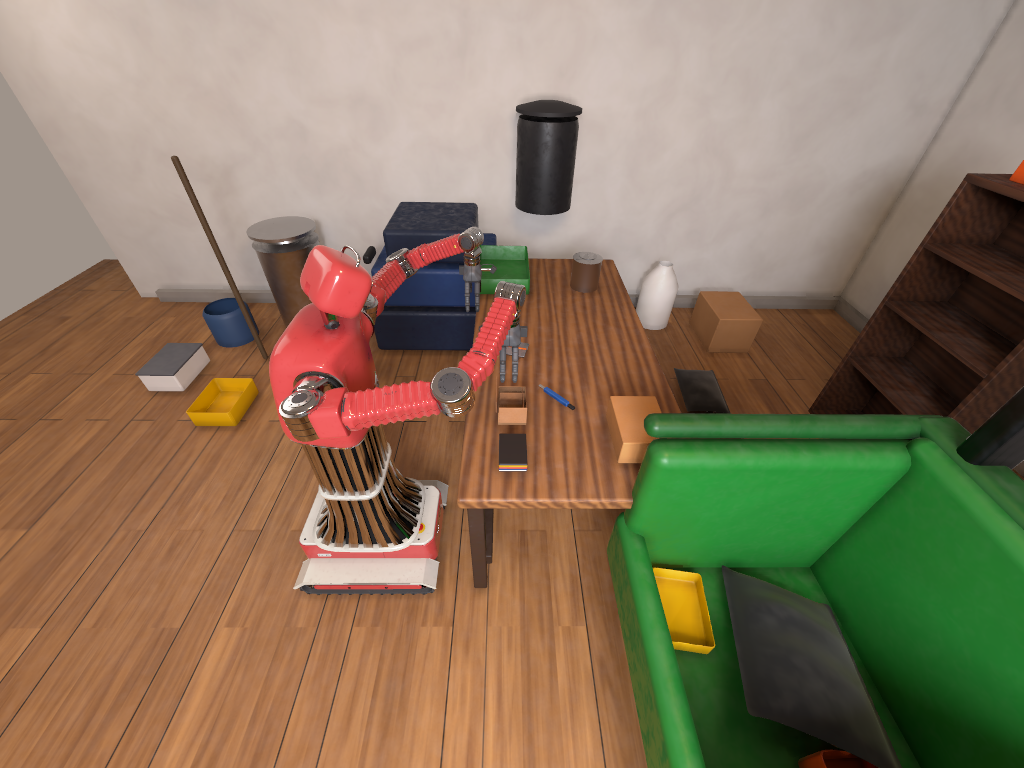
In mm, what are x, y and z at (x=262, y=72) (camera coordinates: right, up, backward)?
(-1485, 1853, -2501)

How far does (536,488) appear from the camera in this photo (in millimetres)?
1287

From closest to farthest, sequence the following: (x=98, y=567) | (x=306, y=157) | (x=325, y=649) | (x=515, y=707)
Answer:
(x=515, y=707), (x=325, y=649), (x=98, y=567), (x=306, y=157)

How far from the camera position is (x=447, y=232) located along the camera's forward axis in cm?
252.6

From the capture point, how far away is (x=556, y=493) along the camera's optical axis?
1.275 m

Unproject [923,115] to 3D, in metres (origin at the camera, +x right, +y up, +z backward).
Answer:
(2.623, 1.712, -2.680)

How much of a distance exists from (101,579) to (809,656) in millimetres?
2561

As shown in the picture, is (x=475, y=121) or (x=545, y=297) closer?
(x=545, y=297)

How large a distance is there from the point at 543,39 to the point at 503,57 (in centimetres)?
24.5

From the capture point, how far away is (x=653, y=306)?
311.7 centimetres

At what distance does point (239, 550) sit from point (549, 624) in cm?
137.4

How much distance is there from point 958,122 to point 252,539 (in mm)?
4626

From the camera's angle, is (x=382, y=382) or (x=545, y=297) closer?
(x=545, y=297)

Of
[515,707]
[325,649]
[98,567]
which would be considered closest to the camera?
[515,707]

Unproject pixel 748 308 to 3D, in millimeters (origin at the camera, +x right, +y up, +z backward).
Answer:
(1665, 532, -2960)

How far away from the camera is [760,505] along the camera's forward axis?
1211 millimetres

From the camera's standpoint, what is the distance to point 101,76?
250.6 cm

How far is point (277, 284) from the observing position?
2867mm

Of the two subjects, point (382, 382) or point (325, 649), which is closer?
point (325, 649)

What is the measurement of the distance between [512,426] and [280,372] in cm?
74.5

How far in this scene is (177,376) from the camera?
8.369 ft

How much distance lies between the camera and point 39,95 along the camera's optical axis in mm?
2564

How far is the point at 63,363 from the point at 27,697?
88.61 inches
